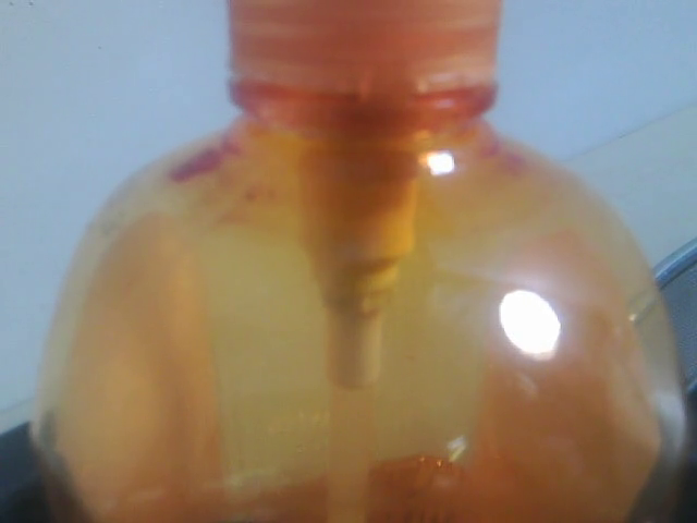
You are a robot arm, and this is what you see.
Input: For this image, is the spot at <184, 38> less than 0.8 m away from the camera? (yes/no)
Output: Yes
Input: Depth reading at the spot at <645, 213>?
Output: 0.351 m
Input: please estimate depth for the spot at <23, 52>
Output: 0.349 m
